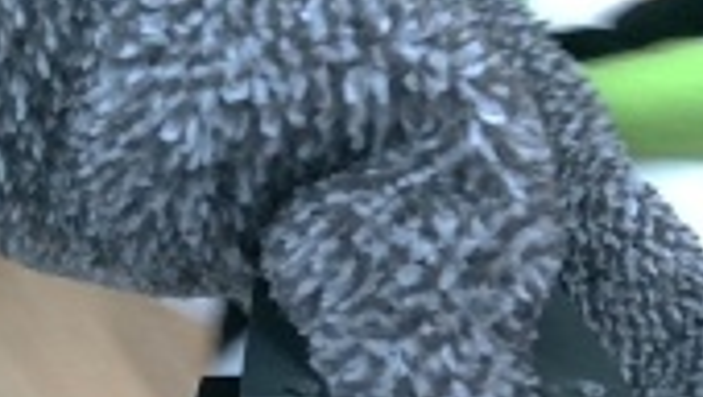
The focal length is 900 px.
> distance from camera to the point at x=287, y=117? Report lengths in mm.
87mm
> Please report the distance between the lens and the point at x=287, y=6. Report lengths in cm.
8.8cm
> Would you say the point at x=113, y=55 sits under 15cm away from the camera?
yes
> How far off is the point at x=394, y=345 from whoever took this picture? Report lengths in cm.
7.8cm
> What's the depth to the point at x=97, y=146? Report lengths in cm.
9.2cm
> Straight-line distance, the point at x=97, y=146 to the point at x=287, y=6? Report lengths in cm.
2.4cm
